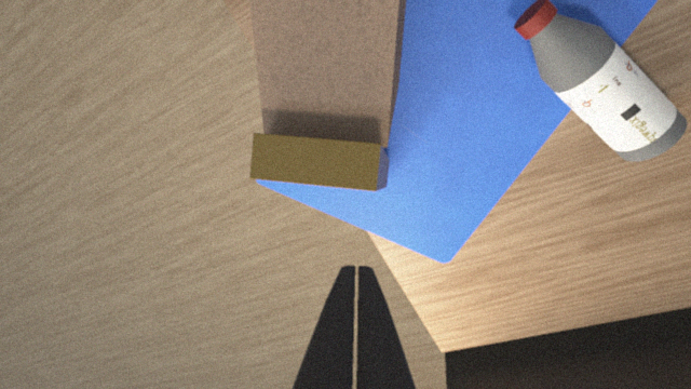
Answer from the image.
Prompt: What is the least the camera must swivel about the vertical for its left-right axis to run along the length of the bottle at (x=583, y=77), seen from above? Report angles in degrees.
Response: 38

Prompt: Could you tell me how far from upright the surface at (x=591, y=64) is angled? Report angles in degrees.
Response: 81

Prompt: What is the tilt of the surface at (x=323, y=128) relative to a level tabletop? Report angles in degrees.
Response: 0

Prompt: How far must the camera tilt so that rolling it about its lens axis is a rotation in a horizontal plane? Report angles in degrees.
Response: 34

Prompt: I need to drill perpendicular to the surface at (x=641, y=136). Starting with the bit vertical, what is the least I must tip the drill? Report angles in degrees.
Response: 12

